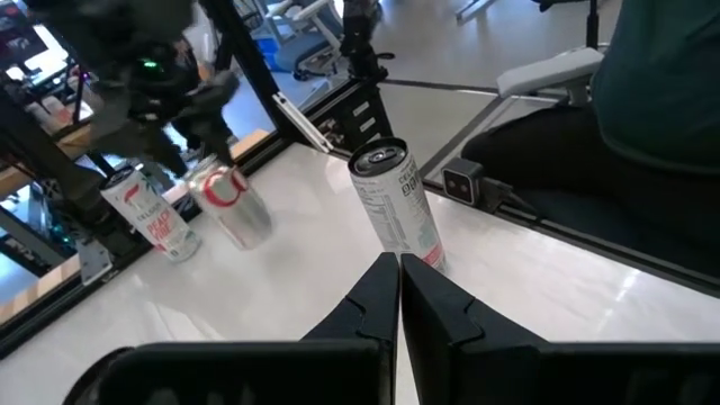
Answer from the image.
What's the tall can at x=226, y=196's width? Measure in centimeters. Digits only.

6.1

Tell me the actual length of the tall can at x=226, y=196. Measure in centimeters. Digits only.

13.1

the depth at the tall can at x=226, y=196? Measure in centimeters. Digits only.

43.8

